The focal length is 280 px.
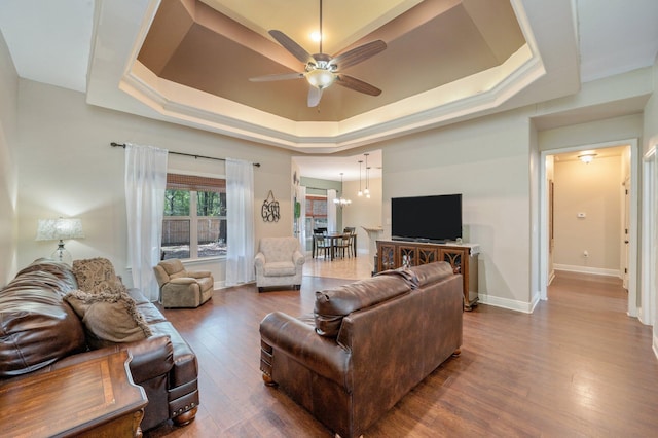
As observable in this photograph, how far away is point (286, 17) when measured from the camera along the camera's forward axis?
3529 mm

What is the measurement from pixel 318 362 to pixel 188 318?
2794mm

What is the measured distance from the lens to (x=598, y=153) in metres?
5.73

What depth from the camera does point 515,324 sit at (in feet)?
11.5

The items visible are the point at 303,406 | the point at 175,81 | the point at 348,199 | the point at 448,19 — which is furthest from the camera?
the point at 348,199

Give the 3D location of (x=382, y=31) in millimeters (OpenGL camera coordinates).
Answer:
(745, 2590, -3822)

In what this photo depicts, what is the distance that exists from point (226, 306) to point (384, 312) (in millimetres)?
3176

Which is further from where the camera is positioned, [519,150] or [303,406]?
[519,150]

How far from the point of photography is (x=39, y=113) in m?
3.54

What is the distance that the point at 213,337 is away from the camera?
3150mm

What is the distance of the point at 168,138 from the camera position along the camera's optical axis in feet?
15.2

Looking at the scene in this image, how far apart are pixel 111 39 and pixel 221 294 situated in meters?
3.78

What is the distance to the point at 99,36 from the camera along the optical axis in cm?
244

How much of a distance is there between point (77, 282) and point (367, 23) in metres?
4.56

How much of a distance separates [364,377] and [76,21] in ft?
12.3

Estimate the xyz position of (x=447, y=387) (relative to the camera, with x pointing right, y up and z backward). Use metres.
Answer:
(0.96, -1.35, -2.23)

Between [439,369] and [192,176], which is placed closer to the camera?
[439,369]

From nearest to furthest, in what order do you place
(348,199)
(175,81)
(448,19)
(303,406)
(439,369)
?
(303,406) → (439,369) → (448,19) → (175,81) → (348,199)

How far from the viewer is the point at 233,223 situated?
5.32 metres

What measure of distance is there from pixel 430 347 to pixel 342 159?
5.75m

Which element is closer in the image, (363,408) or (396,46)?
(363,408)

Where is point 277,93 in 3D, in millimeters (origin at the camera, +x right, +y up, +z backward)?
(-965, 2341, -5148)

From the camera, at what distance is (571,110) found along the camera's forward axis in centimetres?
366
